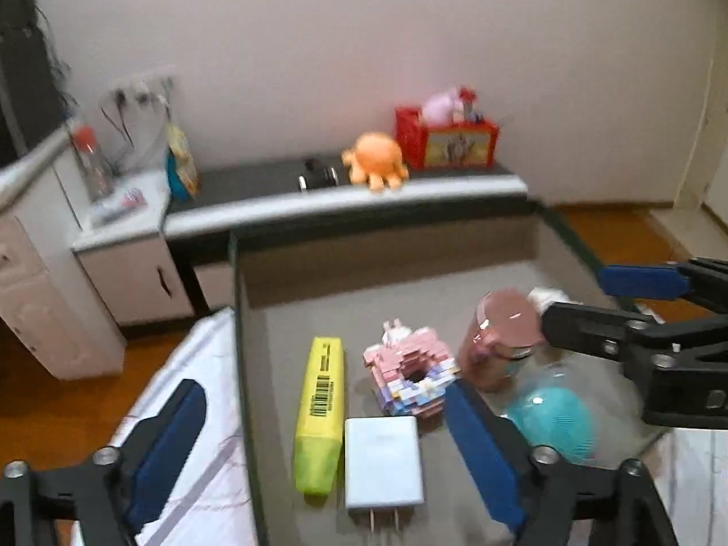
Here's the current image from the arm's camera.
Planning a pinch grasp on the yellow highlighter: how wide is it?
roughly 1.0 inches
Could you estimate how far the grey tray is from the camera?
It's roughly 11.0 inches from the lens.
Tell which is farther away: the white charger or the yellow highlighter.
The yellow highlighter is the more distant one.
